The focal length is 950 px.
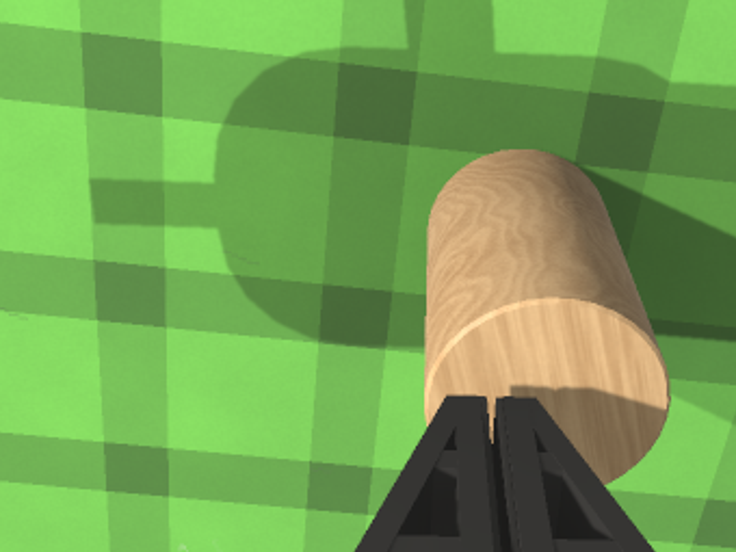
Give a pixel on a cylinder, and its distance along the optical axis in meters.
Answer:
(542,308), 0.122 meters

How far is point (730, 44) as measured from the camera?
0.522ft

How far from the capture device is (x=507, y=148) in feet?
0.561

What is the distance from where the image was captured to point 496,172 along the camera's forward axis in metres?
0.163

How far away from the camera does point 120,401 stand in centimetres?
20.3

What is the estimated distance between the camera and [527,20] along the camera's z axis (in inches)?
6.30

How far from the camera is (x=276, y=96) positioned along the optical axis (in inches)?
6.67
